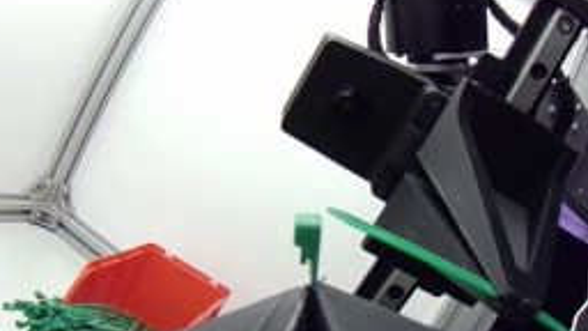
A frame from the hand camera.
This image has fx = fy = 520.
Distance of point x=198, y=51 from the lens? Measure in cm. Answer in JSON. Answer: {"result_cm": 88.2}
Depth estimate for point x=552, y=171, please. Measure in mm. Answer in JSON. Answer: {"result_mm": 159}
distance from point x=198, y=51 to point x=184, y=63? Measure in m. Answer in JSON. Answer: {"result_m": 0.032}
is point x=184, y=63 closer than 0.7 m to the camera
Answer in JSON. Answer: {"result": false}
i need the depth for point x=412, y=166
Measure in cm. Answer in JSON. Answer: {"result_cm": 19.0}
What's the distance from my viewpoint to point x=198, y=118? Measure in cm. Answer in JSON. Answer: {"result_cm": 87.3}
